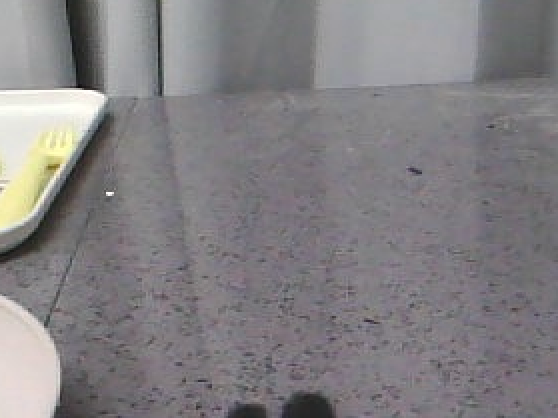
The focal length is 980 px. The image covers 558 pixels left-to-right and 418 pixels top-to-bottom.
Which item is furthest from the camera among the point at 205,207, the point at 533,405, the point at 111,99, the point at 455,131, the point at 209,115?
the point at 111,99

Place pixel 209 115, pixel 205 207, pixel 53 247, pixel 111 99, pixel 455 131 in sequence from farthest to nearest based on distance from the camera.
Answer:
pixel 111 99, pixel 209 115, pixel 455 131, pixel 205 207, pixel 53 247

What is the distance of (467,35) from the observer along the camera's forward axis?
2.332 feet

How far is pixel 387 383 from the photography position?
0.332 m

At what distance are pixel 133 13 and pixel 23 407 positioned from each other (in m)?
0.442

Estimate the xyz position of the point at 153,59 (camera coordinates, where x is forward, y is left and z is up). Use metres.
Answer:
(0.711, 0.091, 0.108)

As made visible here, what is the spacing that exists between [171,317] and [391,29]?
39.6cm

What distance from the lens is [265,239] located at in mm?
455

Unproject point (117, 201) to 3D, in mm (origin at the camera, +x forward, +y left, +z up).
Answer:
(508, 84, 4)

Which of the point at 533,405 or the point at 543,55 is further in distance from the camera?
the point at 543,55

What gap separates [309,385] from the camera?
33.3 cm

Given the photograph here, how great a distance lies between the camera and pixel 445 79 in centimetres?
72.5

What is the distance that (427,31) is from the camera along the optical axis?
2.340ft

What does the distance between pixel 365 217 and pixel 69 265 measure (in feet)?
0.466

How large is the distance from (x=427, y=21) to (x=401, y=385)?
1.416 ft

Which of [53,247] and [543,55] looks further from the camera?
[543,55]

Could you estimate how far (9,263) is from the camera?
1.440 feet

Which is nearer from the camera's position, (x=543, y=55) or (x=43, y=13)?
(x=43, y=13)

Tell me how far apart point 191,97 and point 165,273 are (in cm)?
30.3

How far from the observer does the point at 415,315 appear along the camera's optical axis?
377 millimetres

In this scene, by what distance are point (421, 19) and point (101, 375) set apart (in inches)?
17.55

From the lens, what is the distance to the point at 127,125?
25.23 inches

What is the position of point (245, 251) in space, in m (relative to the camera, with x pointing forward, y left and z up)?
(0.441, 0.015, -0.019)
